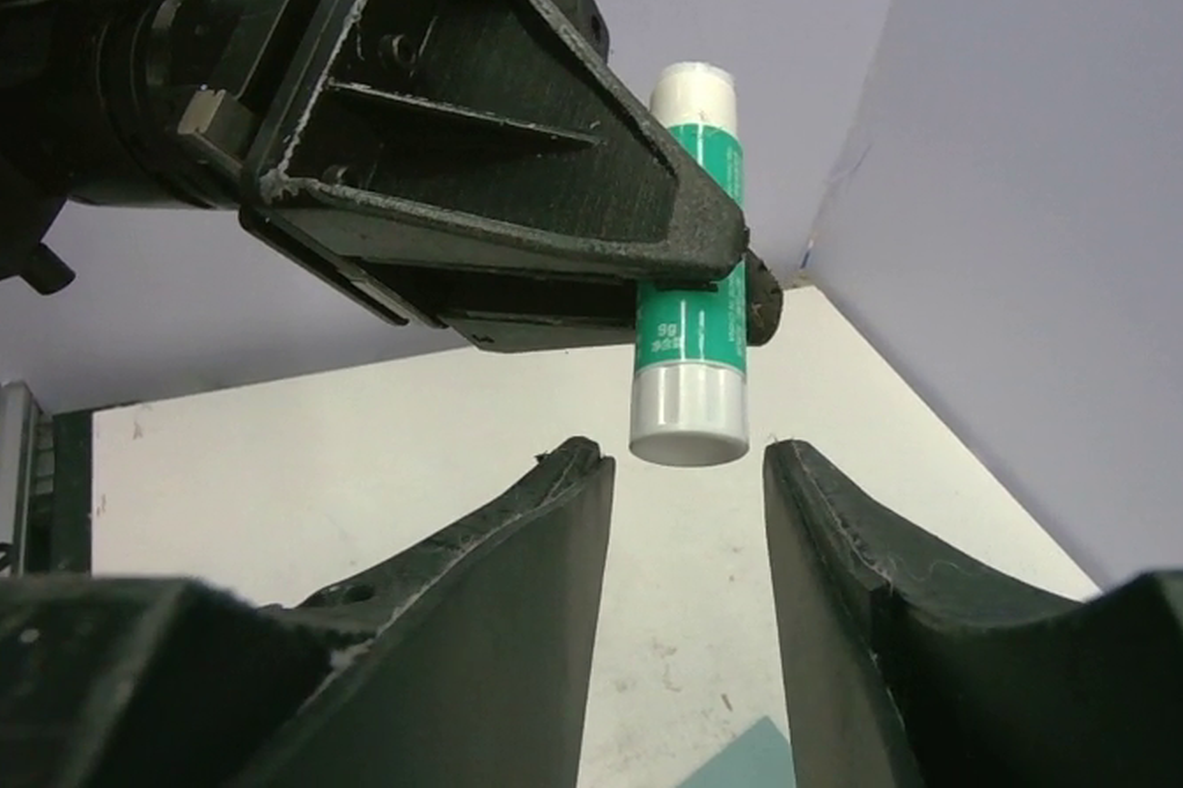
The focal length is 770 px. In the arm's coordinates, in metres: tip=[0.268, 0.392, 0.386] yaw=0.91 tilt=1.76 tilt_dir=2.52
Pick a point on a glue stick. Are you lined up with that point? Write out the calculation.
Glue stick: at (692, 321)
Going straight down, the gripper lands at: (684, 458)
Gap right in the image ≈ -0.006 m
Gap up in the image ≈ -0.004 m
Image right, in the arm's axes = (cos(yaw), sin(yaw)) = (cos(0.91), sin(0.91)) = (0.614, 0.790)
Image up, in the arm's axes = (-sin(yaw), cos(yaw)) = (-0.790, 0.614)
Move = gap right × image right + gap up × image up = -0.006 × (0.614, 0.790) + (-0.004) × (-0.790, 0.614) = (-0.001, -0.007) m
Target = tip + move = (0.268, 0.392) + (-0.001, -0.007) = (0.267, 0.385) m
Distance to move = √((-0.001)² + (-0.007)²) = 0.007 m
Lined up (within 0.02 m)? 0.007 < 0.02, so yes
